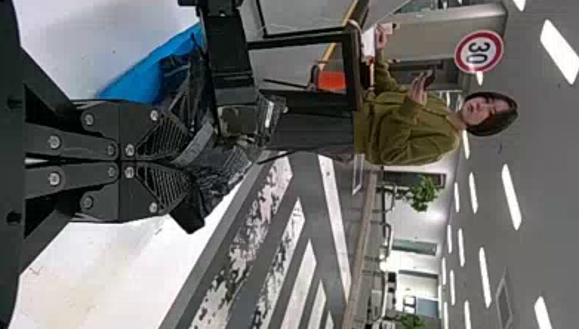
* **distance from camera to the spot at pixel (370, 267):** 7933 mm
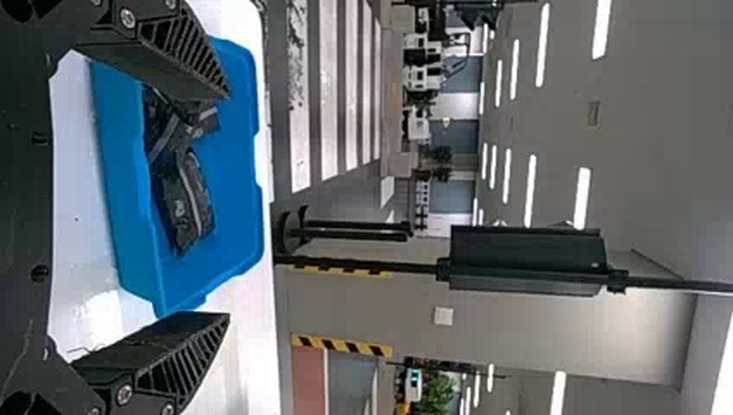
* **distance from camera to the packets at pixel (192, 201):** 482 mm
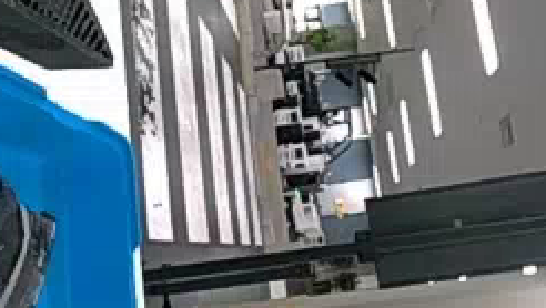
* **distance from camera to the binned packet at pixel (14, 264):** 363 mm
